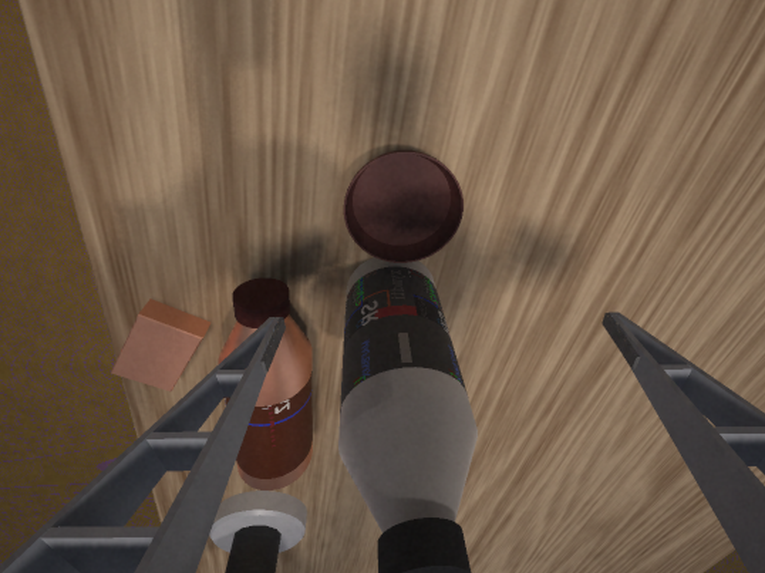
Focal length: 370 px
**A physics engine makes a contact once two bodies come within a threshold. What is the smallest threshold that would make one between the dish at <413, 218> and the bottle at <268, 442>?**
4.7 cm

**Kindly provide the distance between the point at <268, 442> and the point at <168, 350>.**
8.7 cm

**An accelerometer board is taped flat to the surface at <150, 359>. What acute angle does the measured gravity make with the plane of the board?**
90°

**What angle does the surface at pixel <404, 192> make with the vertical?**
90°

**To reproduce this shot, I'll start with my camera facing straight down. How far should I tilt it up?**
36°

